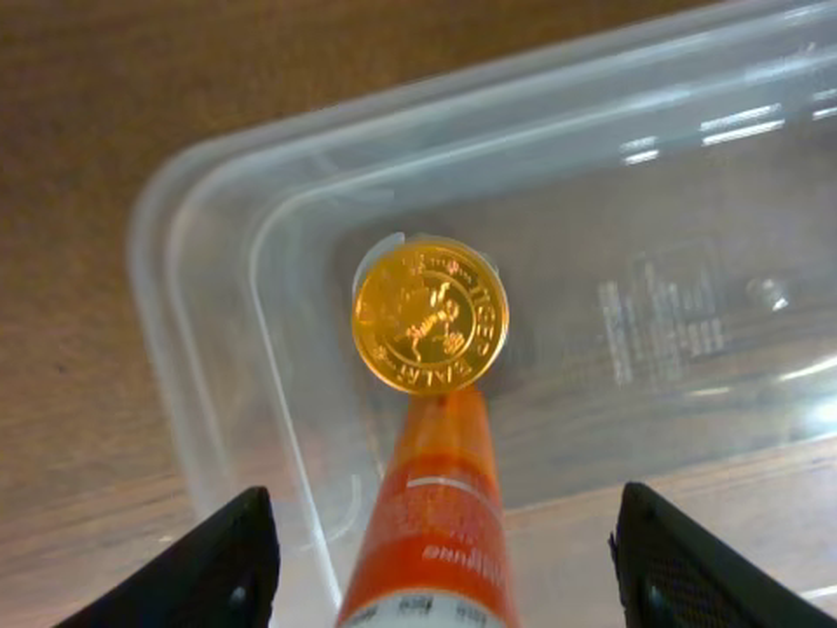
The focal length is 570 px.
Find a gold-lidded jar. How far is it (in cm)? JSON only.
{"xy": [428, 299], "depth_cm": 13.7}
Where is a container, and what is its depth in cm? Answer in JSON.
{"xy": [715, 173], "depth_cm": 19.3}
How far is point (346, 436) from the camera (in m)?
0.201
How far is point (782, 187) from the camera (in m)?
0.193
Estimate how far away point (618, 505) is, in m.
0.203
